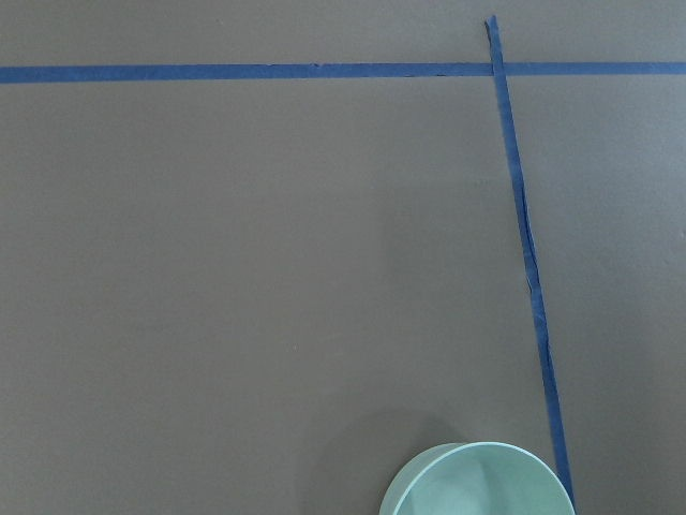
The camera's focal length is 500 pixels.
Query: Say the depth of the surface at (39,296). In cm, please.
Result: 27.1
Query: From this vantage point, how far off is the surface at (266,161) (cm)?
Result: 31.1
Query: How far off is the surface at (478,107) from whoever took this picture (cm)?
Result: 35.2
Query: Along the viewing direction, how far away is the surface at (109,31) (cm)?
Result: 29.6
